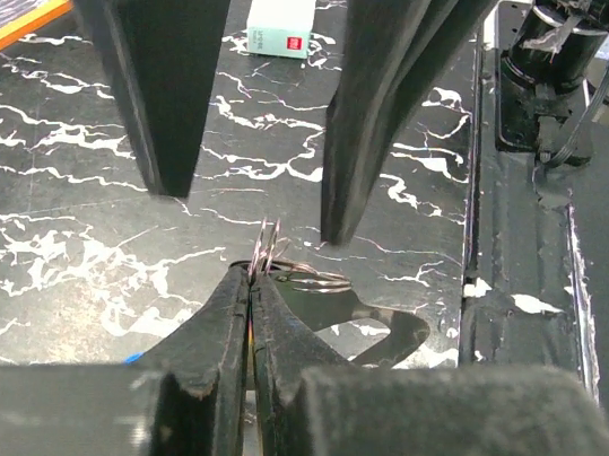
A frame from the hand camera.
Determine whether the spot at (171, 69) or the spot at (362, 105) is closer to the camera.
A: the spot at (171, 69)
B: the spot at (362, 105)
B
Estimate how far the spot at (22, 235) lies from the spot at (171, 69) in the physical scene.
A: 43.9 centimetres
B: 26.9 centimetres
C: 71.7 centimetres
D: 16.5 centimetres
B
what is distance between the spot at (444, 190) and the spot at (252, 28)
A: 21.3 centimetres
B: 9.9 centimetres
A
Could you estimate how far the spot at (33, 10) is from the camera?
A: 71.2 centimetres
B: 25.2 centimetres
C: 119.7 centimetres
D: 42.4 centimetres
D
